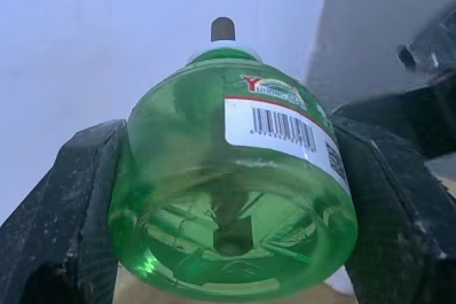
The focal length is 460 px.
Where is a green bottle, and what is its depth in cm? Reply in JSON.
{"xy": [235, 176], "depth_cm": 6.8}
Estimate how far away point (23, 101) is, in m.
0.331
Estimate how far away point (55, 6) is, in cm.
32.9
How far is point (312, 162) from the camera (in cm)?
7.0
